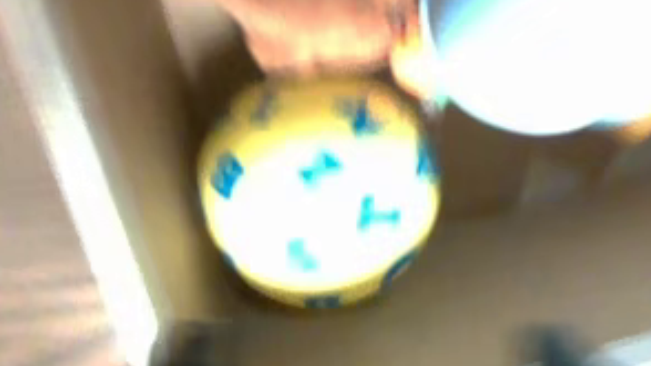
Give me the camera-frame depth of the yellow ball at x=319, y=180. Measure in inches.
Looks like 7.0 inches.
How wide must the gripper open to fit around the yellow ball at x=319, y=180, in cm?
I'd say 6.2 centimetres.
